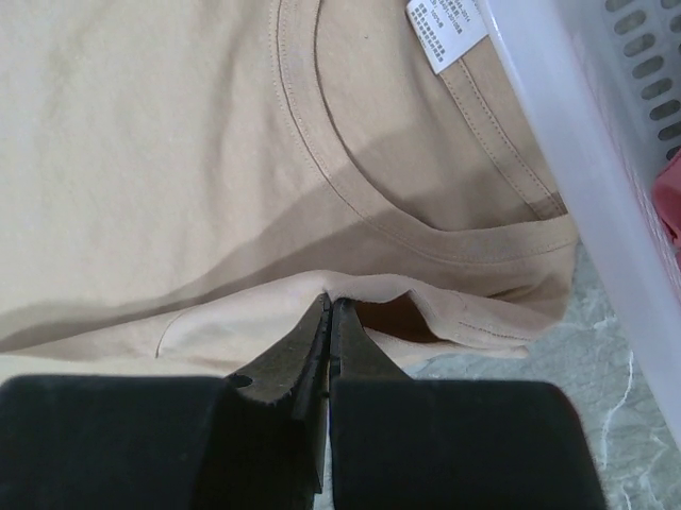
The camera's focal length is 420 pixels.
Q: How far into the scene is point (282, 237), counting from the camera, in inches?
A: 9.5 in
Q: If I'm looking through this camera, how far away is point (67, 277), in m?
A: 0.299 m
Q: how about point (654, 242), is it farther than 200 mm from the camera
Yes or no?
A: no
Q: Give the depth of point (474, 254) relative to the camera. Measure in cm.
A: 21.5 cm
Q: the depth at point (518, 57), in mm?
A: 88 mm
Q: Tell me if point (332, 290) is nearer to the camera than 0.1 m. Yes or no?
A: no
